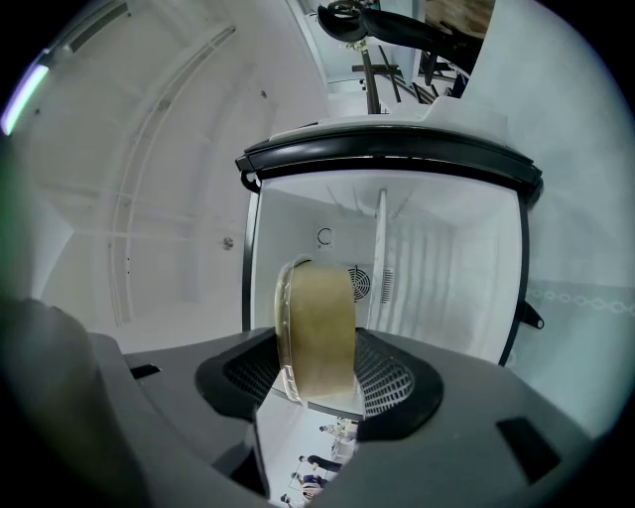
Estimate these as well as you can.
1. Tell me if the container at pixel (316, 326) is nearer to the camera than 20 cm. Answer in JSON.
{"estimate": true}
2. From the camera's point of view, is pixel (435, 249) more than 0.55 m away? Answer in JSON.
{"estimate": false}
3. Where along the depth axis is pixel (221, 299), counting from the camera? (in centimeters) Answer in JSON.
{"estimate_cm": 219.8}
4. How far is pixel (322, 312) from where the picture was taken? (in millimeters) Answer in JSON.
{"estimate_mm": 84}
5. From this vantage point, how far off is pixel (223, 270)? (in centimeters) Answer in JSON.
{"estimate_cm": 224.6}
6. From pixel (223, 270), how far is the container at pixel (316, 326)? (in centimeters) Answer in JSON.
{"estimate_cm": 269.0}
